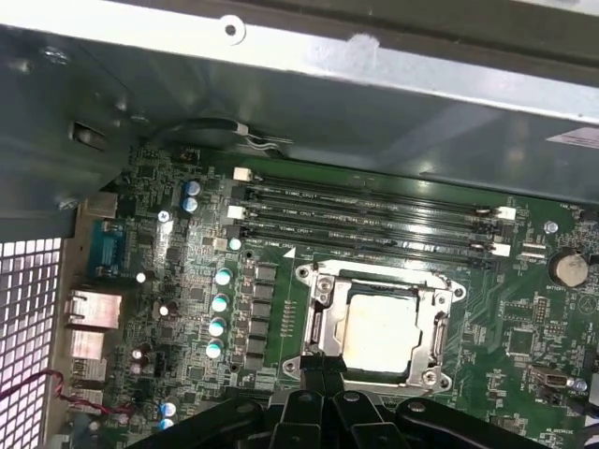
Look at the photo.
distance from camera to the spot at (470, 330) in m? Number only.
0.226

distance from camera to the spot at (551, 213) in m? Number only.
0.227

distance from camera to the spot at (71, 61) in m? Number only.
0.101

distance from camera to the spot at (272, 260) in m? Number only.
0.217

distance from camera to the spot at (562, 121) in m? Number only.
0.070

distance from camera to the spot at (128, 273) in m? Number only.
0.211

What distance is the spot at (222, 294) from the camera at in m? Number only.
0.214

